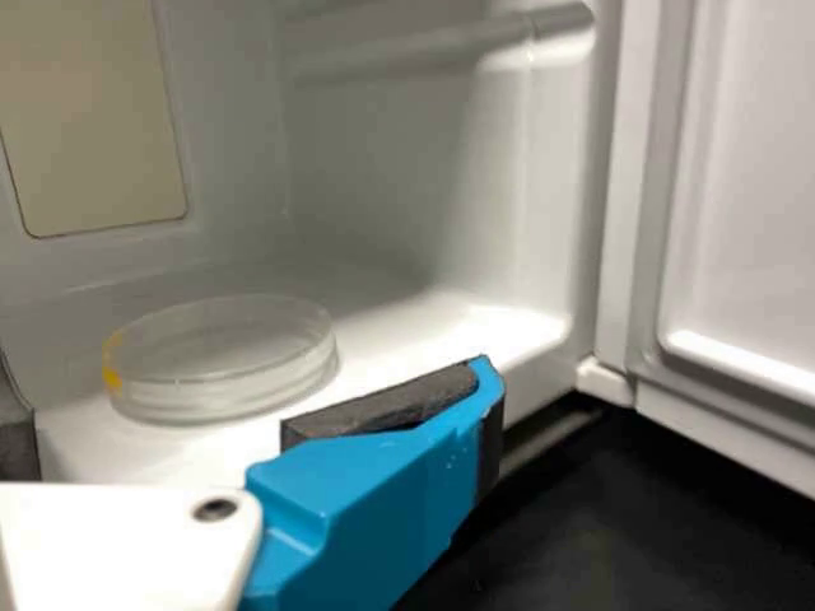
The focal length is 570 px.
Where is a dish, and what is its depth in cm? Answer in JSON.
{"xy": [217, 350], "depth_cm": 26.3}
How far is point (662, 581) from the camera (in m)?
0.215
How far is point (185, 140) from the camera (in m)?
0.413
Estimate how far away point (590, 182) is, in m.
0.244
